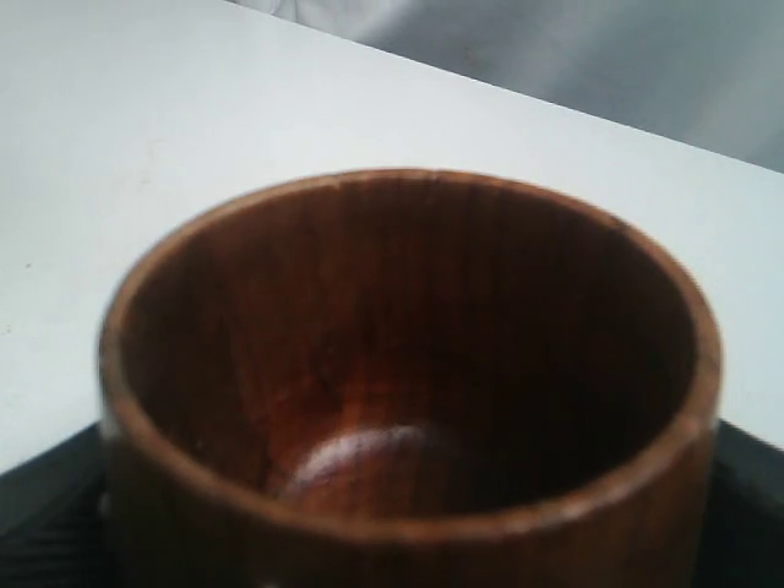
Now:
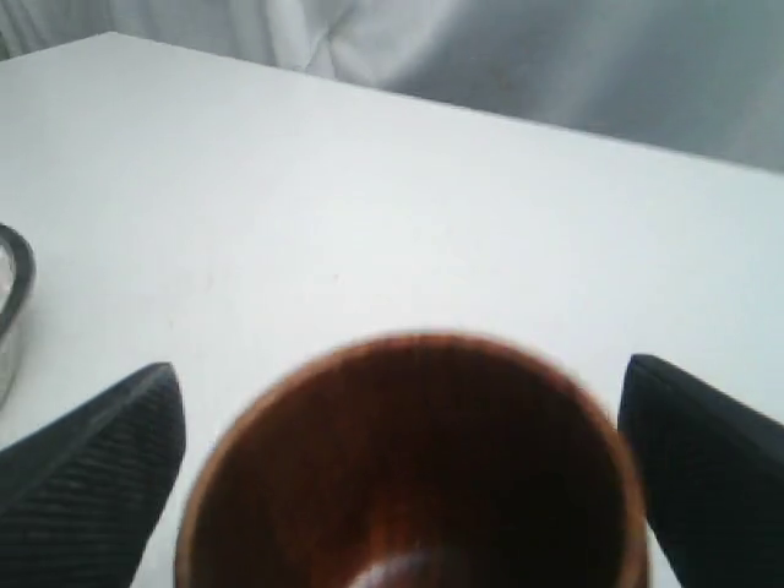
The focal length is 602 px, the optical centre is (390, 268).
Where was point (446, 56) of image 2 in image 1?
[419, 25]
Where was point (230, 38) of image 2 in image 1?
out of view
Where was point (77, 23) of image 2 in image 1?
out of view
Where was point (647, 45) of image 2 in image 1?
[618, 40]
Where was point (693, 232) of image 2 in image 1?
[660, 199]
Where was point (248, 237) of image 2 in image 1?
[195, 147]
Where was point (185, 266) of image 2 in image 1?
[121, 166]
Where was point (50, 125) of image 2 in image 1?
out of view
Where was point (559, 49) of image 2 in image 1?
[532, 33]
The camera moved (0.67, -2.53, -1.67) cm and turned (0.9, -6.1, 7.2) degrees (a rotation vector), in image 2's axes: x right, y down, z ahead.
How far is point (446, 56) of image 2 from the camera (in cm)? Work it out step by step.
In image 1: (419, 25)
Lens distortion: small
Corrected for the turn = (419, 25) rotated by (-0.9, 6.1, -7.2) degrees = (453, 28)
Shift in y = 28 - 56 = -28 px
Pixels from centre = 28 - 268 = -240 px
Depth = (focal length * move down - pixels from centre * move ahead) / shift = (602 * (-2.53) - (-240) * (-1.67)) / (-28) = (-1523.06 - 400.8) / (-28) = -1923.86 / (-28) = 68.7 cm
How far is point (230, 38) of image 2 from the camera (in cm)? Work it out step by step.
In image 1: out of view, so can't triangulate
Depth ~ 92.3 cm
